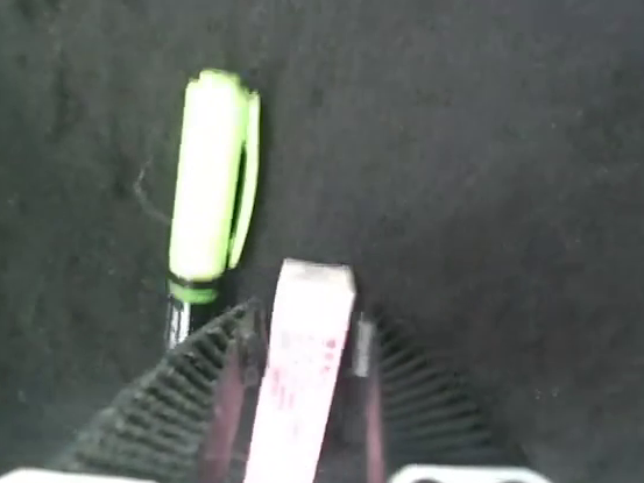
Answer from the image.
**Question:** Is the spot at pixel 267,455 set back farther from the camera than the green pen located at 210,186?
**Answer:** Yes.

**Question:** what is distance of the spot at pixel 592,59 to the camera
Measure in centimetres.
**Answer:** Around 11.0 centimetres.

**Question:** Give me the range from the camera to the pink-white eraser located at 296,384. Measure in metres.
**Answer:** Somewhere near 0.122 metres.

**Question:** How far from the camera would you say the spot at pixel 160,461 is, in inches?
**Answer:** 3.3 inches or so.

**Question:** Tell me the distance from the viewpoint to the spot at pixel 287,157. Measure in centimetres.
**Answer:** Roughly 11.6 centimetres.

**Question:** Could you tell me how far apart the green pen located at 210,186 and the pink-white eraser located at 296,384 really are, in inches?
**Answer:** Roughly 2.0 inches.

